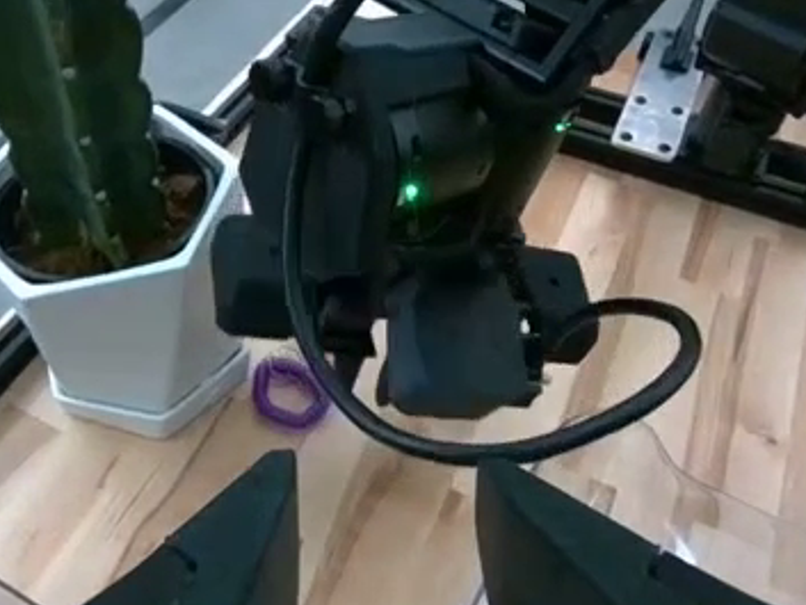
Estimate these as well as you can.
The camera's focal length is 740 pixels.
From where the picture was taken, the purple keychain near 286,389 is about 464 millimetres away.
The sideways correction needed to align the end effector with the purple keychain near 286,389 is 39 millimetres left.
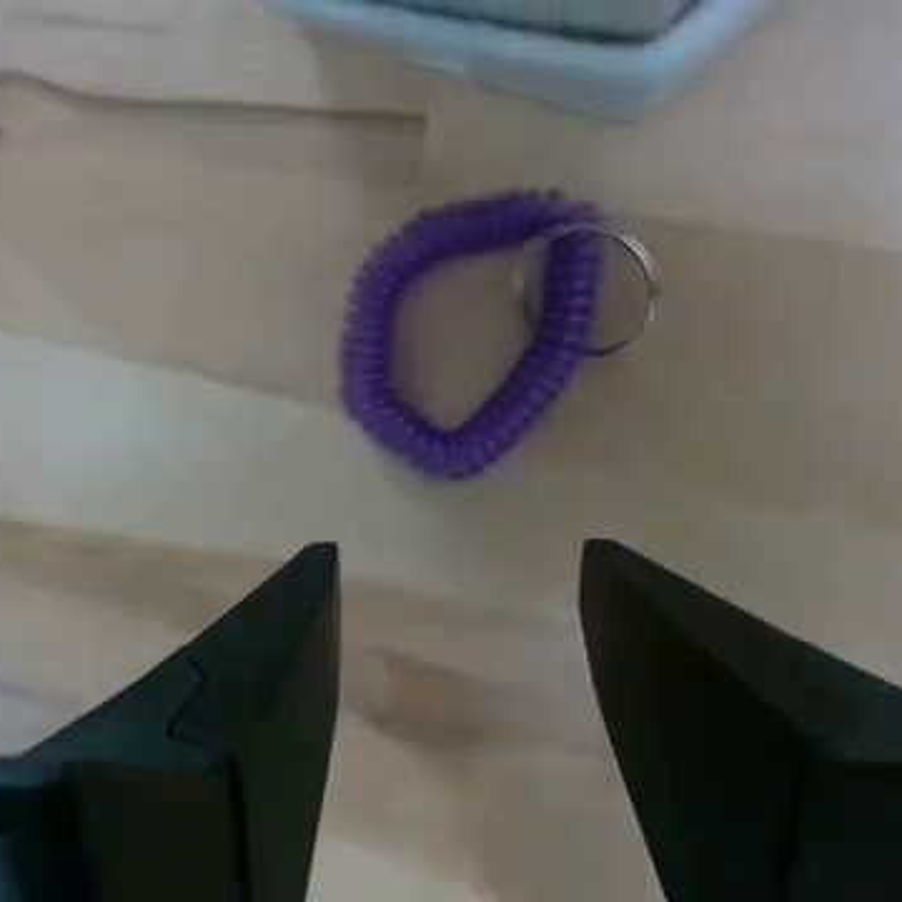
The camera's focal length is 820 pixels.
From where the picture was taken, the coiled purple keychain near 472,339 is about 150 millimetres away.
